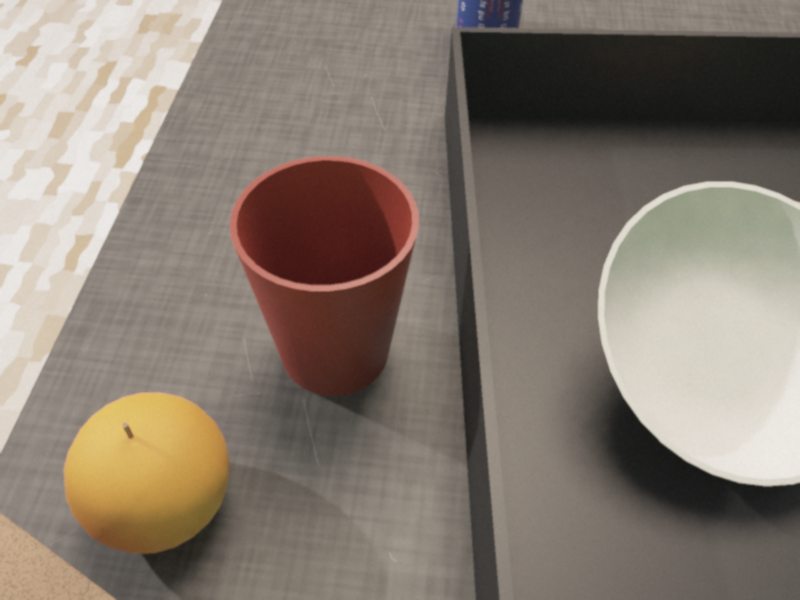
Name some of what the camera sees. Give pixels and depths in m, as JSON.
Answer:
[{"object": "cup", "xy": [327, 246], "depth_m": 0.420}]

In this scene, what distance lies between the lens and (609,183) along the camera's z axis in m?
0.53

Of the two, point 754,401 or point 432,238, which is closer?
point 754,401

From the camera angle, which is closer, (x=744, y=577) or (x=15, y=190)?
(x=744, y=577)

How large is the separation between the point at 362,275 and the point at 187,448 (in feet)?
0.48

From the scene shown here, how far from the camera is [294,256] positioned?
1.364 ft

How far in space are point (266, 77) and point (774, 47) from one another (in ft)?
1.23

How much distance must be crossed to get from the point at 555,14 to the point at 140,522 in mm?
550

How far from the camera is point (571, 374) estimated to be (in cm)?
43.0

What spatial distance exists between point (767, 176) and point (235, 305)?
0.38 metres

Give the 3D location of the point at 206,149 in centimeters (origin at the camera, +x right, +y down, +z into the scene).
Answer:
(-14.0, -10.9, 54.8)

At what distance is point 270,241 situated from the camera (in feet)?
1.29

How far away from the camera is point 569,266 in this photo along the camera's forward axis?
481 mm

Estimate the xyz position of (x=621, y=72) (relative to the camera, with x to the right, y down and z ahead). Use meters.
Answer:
(0.158, -0.162, 0.541)

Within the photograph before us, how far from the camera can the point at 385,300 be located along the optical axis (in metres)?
0.36

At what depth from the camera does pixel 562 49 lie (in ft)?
1.73

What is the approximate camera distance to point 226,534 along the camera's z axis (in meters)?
0.37
